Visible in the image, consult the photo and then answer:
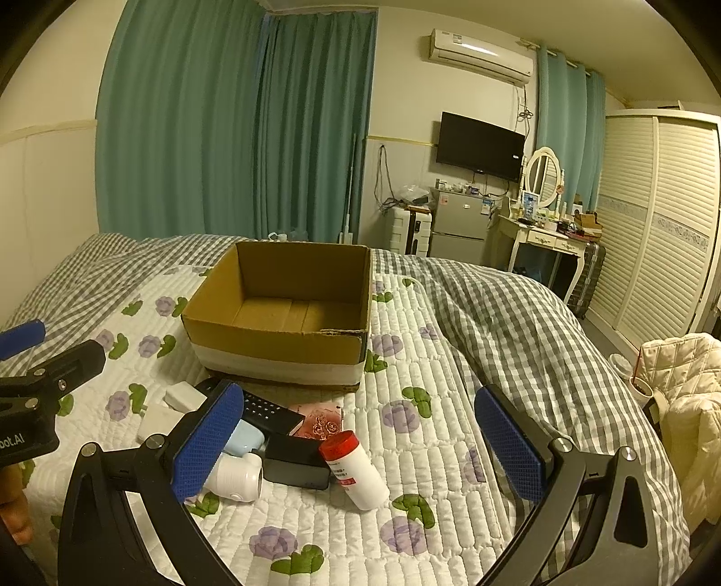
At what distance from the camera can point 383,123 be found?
6.210 feet

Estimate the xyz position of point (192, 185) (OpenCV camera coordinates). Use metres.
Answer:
(-0.964, -0.670, 1.278)

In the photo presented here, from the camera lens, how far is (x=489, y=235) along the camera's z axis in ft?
6.653

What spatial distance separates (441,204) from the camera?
176.0cm

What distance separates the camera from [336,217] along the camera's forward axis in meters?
2.299

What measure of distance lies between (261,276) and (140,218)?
42.94 inches

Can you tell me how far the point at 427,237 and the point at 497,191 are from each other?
2.822 feet

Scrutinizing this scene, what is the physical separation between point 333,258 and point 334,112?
6.920 feet

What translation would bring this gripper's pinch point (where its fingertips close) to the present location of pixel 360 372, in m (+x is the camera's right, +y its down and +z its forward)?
(-0.001, 0.047, 0.195)

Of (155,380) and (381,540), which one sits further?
(155,380)

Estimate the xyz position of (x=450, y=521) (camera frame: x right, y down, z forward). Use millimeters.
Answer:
(84, 205, 189)

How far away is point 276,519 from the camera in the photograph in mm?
190

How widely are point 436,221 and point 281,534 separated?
190.0 cm

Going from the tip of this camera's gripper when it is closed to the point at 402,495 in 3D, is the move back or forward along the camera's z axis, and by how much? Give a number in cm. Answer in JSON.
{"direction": "forward", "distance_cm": 9.3}

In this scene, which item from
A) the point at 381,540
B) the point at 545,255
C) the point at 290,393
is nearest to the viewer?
the point at 381,540

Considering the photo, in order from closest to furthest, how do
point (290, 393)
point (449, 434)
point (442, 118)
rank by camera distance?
point (449, 434)
point (290, 393)
point (442, 118)

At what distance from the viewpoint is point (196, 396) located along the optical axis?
284mm

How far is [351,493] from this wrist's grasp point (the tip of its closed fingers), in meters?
0.159

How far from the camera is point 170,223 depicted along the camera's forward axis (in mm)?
1204

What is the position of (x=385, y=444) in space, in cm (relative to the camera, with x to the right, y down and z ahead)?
(2.8, 15.4, 27.4)

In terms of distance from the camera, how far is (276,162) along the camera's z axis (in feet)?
6.830

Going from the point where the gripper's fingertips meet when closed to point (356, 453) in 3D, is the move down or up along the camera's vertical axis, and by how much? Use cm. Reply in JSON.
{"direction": "down", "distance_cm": 9.5}

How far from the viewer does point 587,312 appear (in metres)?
1.910

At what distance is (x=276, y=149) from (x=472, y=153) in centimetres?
160.8

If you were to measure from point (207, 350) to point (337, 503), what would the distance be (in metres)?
0.225

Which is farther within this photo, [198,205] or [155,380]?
[198,205]

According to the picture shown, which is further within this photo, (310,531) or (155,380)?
(155,380)
